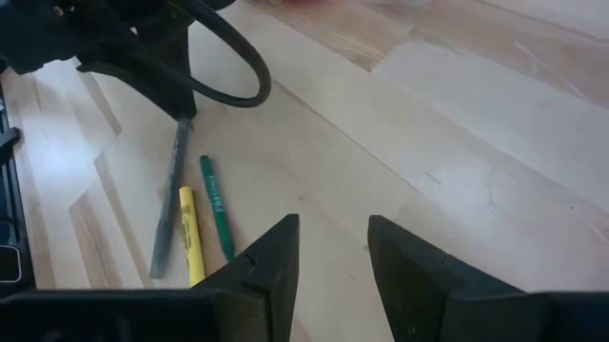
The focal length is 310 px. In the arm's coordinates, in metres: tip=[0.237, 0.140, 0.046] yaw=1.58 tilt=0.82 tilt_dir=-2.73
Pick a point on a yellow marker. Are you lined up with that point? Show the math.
Yellow marker: pixel (188, 237)
Where the gripper would land, going straight down: (374, 251)
Gap right in the image ≈ -0.125 m
Gap up in the image ≈ 0.014 m
Image right, in the arm's axes = (cos(yaw), sin(yaw)) = (cos(1.58), sin(1.58)) = (-0.009, 1.000)
Image up, in the arm's axes = (-sin(yaw), cos(yaw)) = (-1.000, -0.009)
Move = gap right * image right + gap up * image up = -0.125 * (-0.009, 1.000) + 0.014 * (-1.000, -0.009) = (-0.013, -0.125) m
Target = tip + move = (0.237, 0.140) + (-0.013, -0.125) = (0.224, 0.015) m
Distance to move = sqrt((-0.013)^2 + (-0.125)^2) = 0.126 m
Lined up (within 0.02 m)? 0.126 >= 0.02, so no
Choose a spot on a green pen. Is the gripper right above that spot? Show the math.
Green pen: pixel (216, 218)
Where the gripper would land, going straight down: (374, 251)
Gap right in the image ≈ -0.107 m
Gap up in the image ≈ 0.026 m
Image right, in the arm's axes = (cos(yaw), sin(yaw)) = (cos(1.58), sin(1.58)) = (-0.009, 1.000)
Image up, in the arm's axes = (-sin(yaw), cos(yaw)) = (-1.000, -0.009)
Move = gap right * image right + gap up * image up = -0.107 * (-0.009, 1.000) + 0.026 * (-1.000, -0.009) = (-0.025, -0.107) m
Target = tip + move = (0.237, 0.140) + (-0.025, -0.107) = (0.212, 0.033) m
Distance to move = sqrt((-0.025)^2 + (-0.107)^2) = 0.110 m
Lined up (within 0.02 m)? 0.110 >= 0.02, so no
